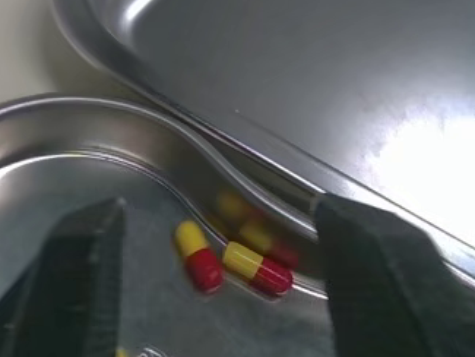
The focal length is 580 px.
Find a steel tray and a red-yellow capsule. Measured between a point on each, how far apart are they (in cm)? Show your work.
Steel tray: at (440, 78), depth ~ 21.9 cm
Red-yellow capsule: at (203, 268), depth ~ 15.9 cm
Gap across the image ~ 11.2 cm
Depth gap = 21.9 - 15.9 = 6.0 cm
Straight-line distance = sqrt(gap across the image**2 + depth gap**2) = sqrt(11.2**2 + 6.0**2) = 12.7 cm
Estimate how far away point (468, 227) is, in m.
0.185
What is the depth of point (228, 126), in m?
0.163
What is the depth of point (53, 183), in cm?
16.8
